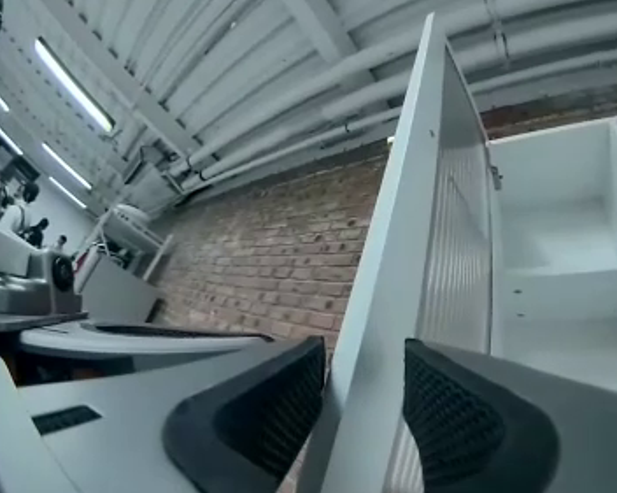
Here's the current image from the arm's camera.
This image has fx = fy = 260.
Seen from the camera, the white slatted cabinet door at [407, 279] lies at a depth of 14 centimetres.
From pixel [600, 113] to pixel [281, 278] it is 150 centimetres.
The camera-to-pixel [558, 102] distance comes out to 69 centimetres.
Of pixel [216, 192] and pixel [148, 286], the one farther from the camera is pixel [216, 192].
